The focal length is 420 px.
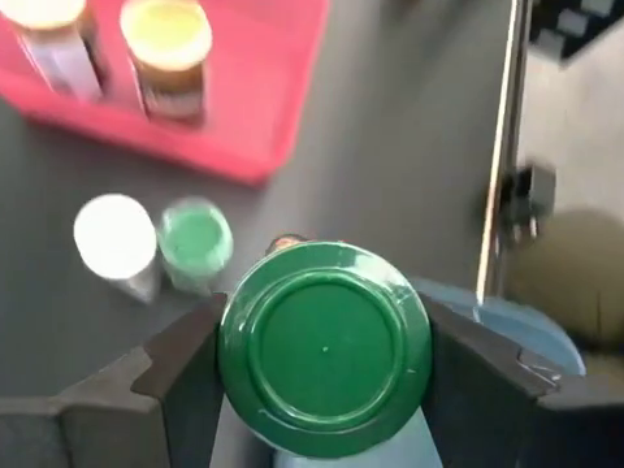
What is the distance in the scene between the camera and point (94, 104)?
0.995 feet

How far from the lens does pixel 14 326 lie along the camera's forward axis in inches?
12.23

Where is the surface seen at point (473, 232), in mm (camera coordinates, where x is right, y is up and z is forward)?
(163, 2, 439)

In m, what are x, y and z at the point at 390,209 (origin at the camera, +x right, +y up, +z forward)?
(0.076, 0.023, 0.421)

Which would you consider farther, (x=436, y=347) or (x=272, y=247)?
(x=272, y=247)

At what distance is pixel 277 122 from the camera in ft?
1.34

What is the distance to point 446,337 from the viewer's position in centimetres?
8.5

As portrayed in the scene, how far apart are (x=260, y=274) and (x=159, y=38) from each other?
0.848 feet

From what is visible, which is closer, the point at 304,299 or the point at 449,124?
the point at 304,299

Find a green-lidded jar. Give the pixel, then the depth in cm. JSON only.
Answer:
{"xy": [324, 350], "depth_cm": 8.4}

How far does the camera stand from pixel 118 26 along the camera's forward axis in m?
0.39

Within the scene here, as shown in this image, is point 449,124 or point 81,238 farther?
point 449,124

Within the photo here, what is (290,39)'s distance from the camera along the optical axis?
1.429 ft

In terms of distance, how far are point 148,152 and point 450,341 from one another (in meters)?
0.35

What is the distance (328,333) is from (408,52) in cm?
46.2

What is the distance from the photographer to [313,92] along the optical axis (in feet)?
1.42

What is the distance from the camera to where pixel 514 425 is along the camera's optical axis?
6.6 cm

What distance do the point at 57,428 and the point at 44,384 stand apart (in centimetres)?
34.3
